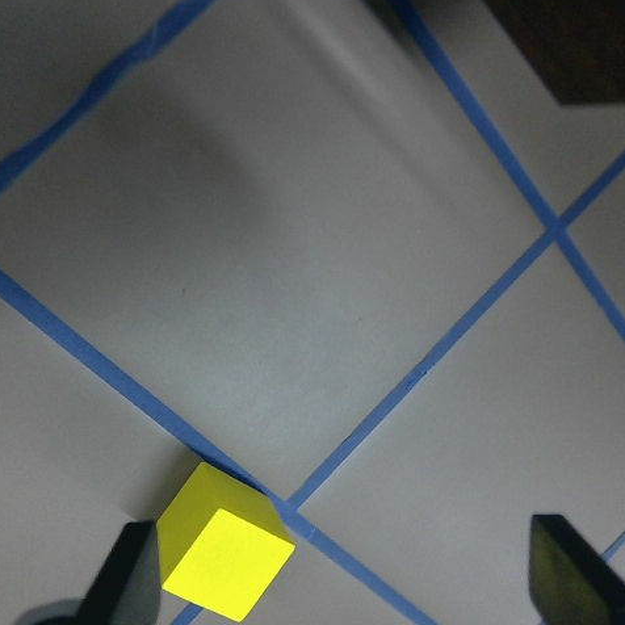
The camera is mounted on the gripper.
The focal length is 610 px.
Input: How far forward of the tool tip is the block at (226, 545), along the tool axis? Answer in centimeters. No need to be exact. Format: JSON
Output: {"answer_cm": 14}
Input: Sideways and up-down adjustment to point the claw at the block at (226, 545)? Answer in centimeters. No need to be exact. Format: JSON Use signs: + is left and down.
Output: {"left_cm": 5, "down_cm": 8}
